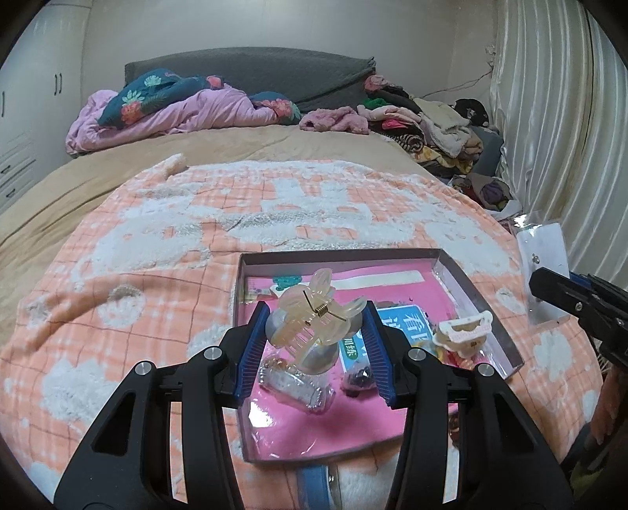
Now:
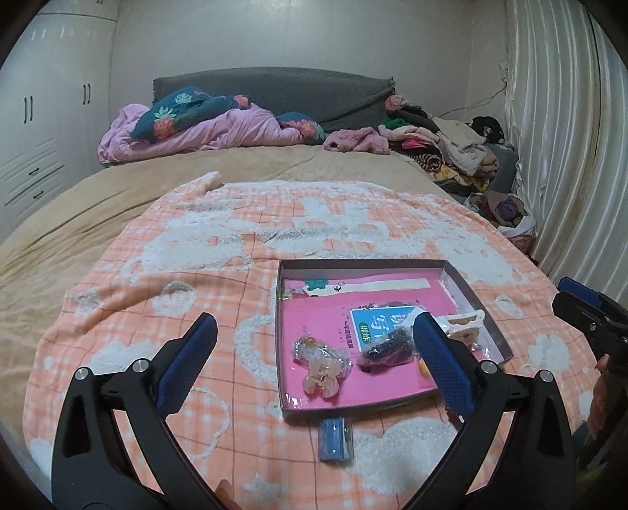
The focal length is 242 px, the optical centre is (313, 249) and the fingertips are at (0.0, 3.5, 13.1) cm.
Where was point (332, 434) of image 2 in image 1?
[314, 487]
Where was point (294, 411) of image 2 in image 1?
[262, 461]
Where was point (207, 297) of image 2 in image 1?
[157, 303]
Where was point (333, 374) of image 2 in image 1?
[310, 406]
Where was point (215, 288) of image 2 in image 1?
[165, 291]
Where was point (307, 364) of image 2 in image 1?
[277, 393]
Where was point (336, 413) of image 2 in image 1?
[317, 461]
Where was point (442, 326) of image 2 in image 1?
[445, 334]
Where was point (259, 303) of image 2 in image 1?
[217, 309]
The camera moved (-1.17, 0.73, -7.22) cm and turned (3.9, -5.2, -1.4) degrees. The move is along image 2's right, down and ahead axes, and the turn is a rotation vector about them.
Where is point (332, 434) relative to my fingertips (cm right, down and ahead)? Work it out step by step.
In image 1: (314, 487)
Lens distortion: too large to triangulate
Estimated depth ~ 16.7 cm
Right of the camera ~ 1.7 cm
Down from the camera ~ 16.3 cm
From the fingertips = (right, down, depth) - fingertips = (1.7, 16.3, 16.7) - (0.0, 3.5, 13.1) = (1.7, 12.8, 3.6) cm
If I closed now, would that point be between the fingertips? no
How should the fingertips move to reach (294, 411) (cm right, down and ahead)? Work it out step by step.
In image 1: (262, 461)
Lens distortion: too large to triangulate
Estimated depth ~ 17.9 cm
Right of the camera ~ -1.7 cm
Down from the camera ~ 14.3 cm
From the fingertips = (right, down, depth) - fingertips = (-1.7, 14.3, 17.9) - (0.0, 3.5, 13.1) = (-1.7, 10.8, 4.8) cm
If I closed now, would that point be between the fingertips? no
